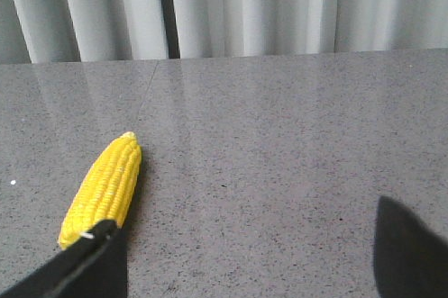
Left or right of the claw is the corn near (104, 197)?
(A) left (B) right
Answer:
(A) left
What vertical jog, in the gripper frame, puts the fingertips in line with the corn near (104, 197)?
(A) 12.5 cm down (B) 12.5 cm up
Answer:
(A) 12.5 cm down
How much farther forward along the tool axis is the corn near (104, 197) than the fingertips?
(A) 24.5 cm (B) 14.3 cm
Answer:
(A) 24.5 cm
